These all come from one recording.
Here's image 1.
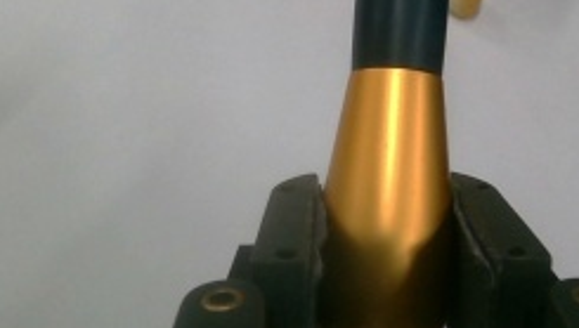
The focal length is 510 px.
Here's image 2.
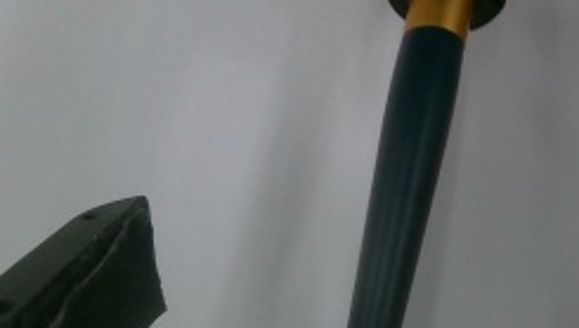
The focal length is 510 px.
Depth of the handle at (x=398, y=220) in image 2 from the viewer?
Approx. 117 mm.
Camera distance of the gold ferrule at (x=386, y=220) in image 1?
Approx. 72 mm.
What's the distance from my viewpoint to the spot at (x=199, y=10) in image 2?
Approx. 205 mm.
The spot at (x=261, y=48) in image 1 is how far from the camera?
Approx. 248 mm.
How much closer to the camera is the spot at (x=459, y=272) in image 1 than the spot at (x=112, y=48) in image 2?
128 mm.
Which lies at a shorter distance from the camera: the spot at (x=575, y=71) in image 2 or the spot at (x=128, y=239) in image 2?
The spot at (x=128, y=239) in image 2.
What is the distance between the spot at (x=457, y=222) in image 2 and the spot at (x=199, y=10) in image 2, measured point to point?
Approx. 127 mm.
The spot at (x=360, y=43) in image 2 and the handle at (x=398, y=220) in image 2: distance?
Approx. 101 mm.
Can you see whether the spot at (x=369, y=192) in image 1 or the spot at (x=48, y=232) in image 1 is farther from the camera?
The spot at (x=48, y=232) in image 1.
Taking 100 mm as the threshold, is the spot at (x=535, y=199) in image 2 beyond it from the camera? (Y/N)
Y.
